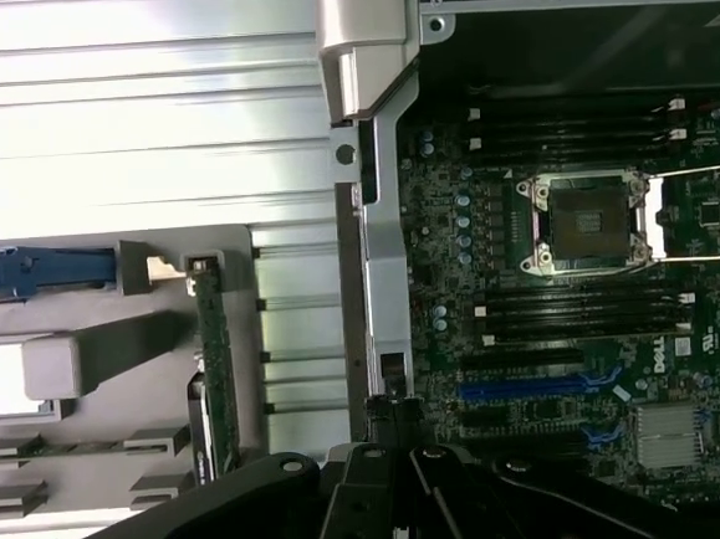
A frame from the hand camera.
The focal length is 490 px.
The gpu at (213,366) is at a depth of 30.2 centimeters.
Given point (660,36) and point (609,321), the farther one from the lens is point (609,321).
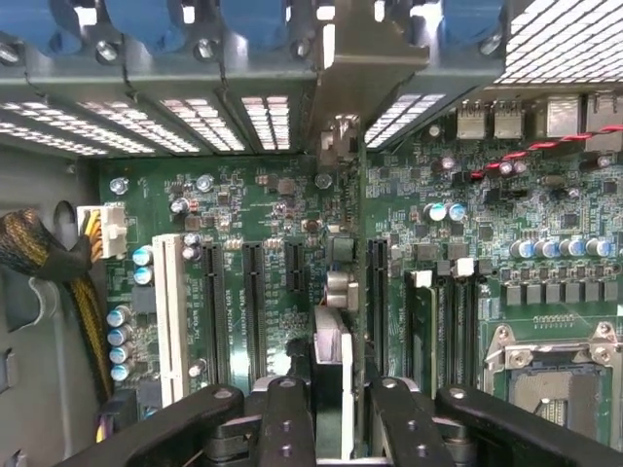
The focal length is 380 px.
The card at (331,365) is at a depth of 11.4 centimeters.
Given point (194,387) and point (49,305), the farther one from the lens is point (194,387).
